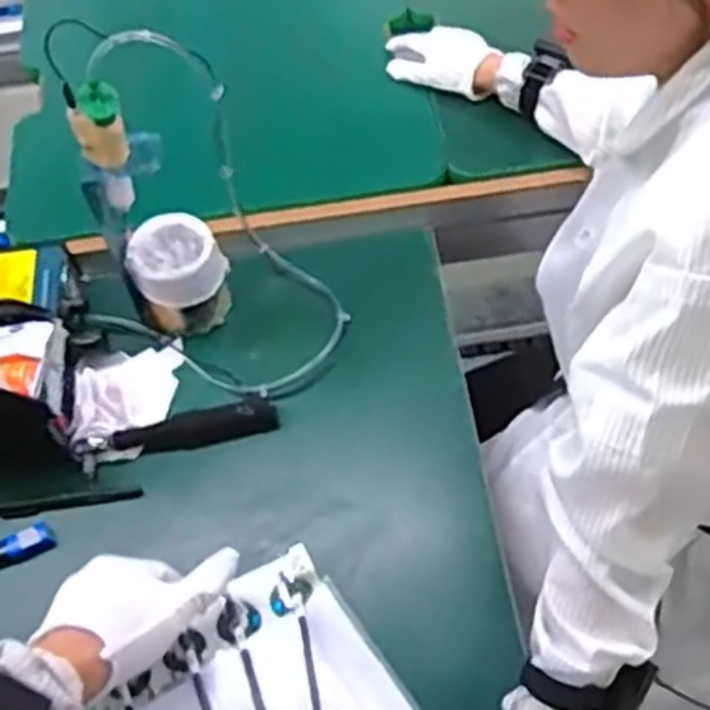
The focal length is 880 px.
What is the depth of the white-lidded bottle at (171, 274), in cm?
95.4
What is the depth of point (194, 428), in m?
0.89
